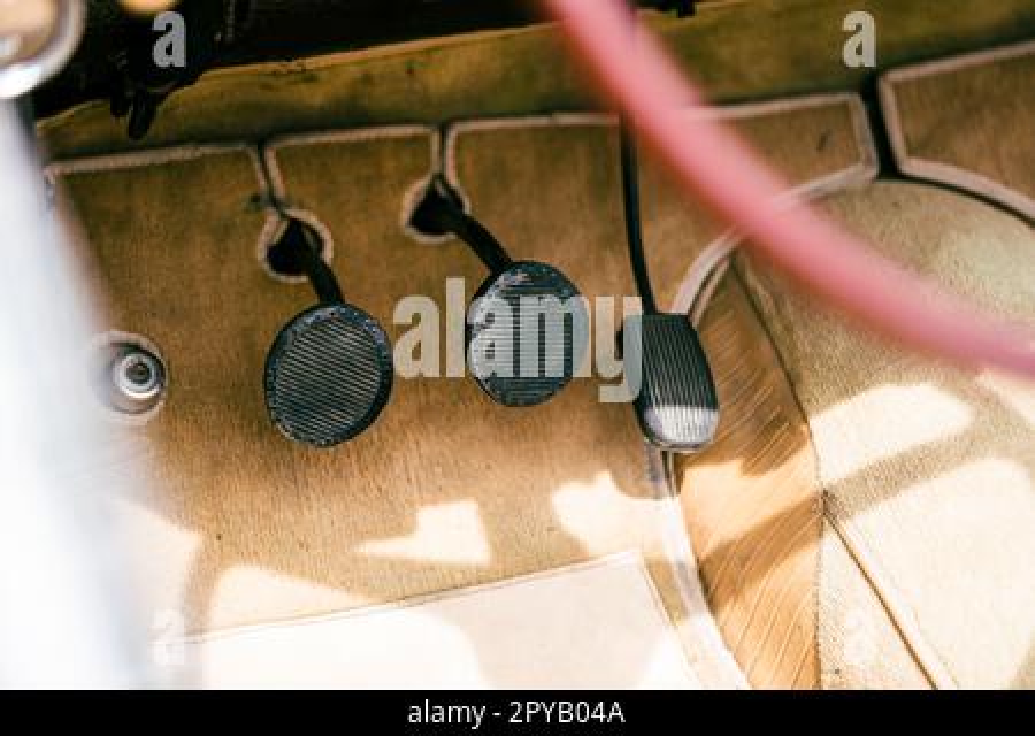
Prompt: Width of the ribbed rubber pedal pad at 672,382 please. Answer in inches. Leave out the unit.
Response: 1.6

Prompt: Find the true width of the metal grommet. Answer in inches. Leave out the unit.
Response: 1.9

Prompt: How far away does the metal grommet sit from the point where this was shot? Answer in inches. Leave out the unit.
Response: 38.0

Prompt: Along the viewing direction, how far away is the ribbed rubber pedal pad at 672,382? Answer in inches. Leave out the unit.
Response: 37.0

